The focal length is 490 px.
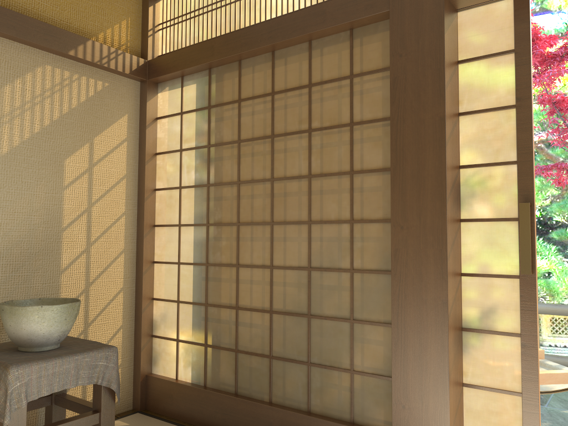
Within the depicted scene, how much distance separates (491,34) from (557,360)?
10.3 ft

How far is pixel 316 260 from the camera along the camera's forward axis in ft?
8.57

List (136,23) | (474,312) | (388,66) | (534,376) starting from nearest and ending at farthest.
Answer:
(534,376)
(474,312)
(388,66)
(136,23)

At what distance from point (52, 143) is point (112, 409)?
1548 millimetres

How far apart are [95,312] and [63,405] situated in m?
0.63

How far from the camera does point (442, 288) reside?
212 cm

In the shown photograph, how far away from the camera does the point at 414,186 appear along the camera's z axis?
2.22 m

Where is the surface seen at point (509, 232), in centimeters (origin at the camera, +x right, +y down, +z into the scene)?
(99, 8, 216)

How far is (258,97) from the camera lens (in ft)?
9.51

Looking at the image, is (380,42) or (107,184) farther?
(107,184)

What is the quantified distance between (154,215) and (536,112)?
21.4ft

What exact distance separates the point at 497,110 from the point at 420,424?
1.43 m

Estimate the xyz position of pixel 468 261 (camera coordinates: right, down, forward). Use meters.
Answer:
(0.85, 0.22, 2.26)

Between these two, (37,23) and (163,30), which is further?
(163,30)

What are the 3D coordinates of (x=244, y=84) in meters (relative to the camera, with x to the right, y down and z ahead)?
(-0.24, -0.78, 2.98)

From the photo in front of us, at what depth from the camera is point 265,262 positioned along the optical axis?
9.23ft

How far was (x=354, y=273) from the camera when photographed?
2477 millimetres

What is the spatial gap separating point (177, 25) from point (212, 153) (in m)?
0.98

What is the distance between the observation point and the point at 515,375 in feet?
6.96

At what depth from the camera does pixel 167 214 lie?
3329 mm

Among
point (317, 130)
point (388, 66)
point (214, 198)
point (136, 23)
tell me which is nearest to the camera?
point (388, 66)

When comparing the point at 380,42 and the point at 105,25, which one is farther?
the point at 105,25

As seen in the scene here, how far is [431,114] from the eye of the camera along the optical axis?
2188mm
